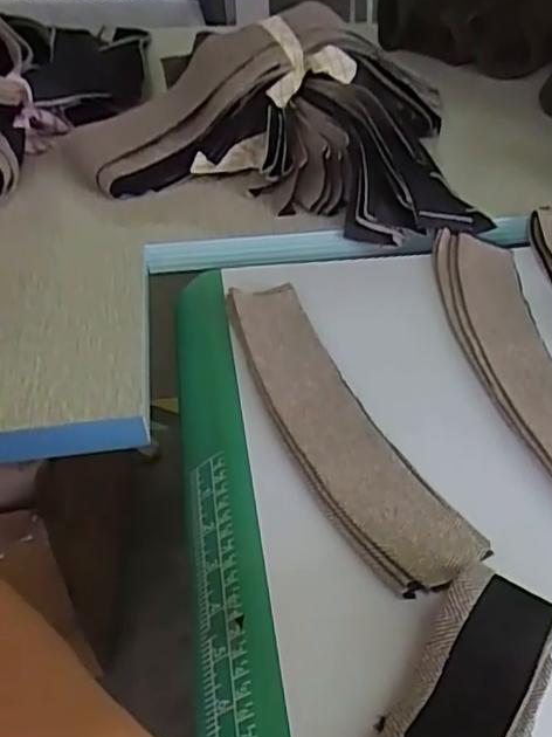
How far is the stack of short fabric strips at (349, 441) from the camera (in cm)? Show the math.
Edges: (227, 293), (450, 584)
True span ≈ 22.2 cm
Span in pixels = √((450 - 227)² + (584 - 293)²) = 367 px
Focal length ≈ 680 px
Depth = focal length × true span / span in pixels = 680 × 22.2 / 367 = 41.1 cm
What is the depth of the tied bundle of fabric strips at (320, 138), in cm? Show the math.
Edges: (108, 158), (494, 226)
True span ≈ 34.5 cm
Span in pixels = √((494 - 108)² + (226 - 158)²) = 392 px
Depth = focal length × true span / span in pixels = 680 × 34.5 / 392 = 59.8 cm
